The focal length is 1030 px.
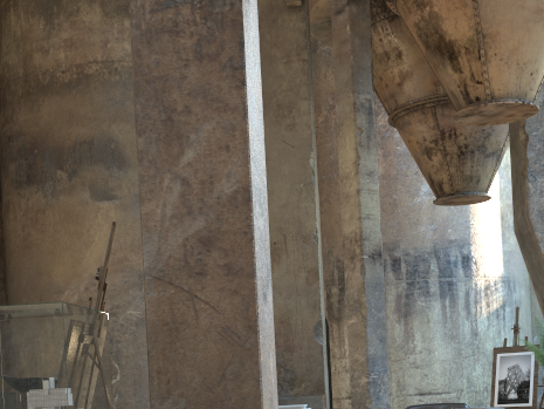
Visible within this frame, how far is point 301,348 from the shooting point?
1233cm

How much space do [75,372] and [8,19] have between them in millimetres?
33641

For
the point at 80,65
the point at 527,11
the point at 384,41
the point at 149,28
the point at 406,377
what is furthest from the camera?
the point at 80,65

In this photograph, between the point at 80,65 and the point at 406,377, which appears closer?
the point at 406,377

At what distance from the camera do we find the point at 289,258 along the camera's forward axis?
41.1 ft

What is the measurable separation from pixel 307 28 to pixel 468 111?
3.40 m

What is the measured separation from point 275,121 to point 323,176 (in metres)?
6.87

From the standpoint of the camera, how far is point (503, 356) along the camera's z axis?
1459 cm

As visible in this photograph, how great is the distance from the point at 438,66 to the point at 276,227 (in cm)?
318

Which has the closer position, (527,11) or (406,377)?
(527,11)

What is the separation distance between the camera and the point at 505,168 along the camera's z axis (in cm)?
1991

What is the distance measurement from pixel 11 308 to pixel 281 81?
27.5m

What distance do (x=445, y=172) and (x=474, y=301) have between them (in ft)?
16.2

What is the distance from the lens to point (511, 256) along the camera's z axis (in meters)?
19.7

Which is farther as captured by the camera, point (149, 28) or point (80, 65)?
point (80, 65)

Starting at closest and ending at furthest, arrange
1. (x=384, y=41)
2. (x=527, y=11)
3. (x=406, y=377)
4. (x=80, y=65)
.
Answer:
(x=527, y=11) → (x=384, y=41) → (x=406, y=377) → (x=80, y=65)

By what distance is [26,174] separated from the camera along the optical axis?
2040 cm

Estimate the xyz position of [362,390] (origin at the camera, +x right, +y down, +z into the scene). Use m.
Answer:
(1.01, 2.06, 11.34)

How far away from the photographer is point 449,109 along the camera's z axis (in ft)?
47.1

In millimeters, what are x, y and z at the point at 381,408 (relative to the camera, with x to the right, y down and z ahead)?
(1236, 2260, 11328)

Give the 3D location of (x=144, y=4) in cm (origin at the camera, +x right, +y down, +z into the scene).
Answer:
(-68, -105, 583)

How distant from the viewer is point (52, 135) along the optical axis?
20.1m

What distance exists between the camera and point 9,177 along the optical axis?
2089cm
